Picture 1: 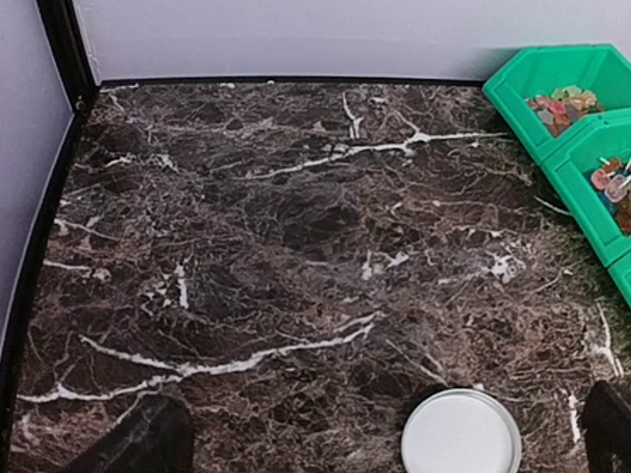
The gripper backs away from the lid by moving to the left.
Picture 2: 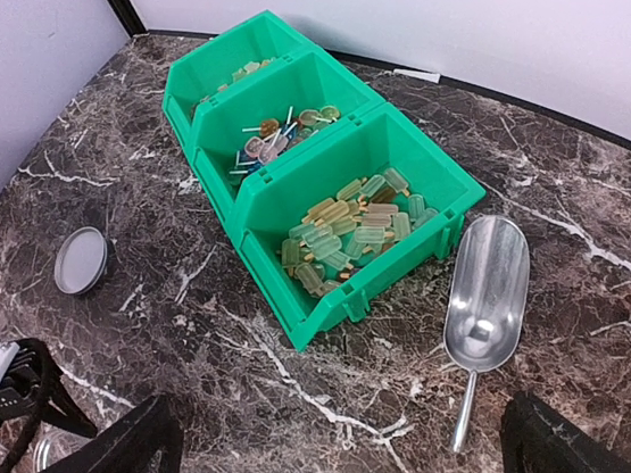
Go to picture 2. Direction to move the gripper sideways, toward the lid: left.
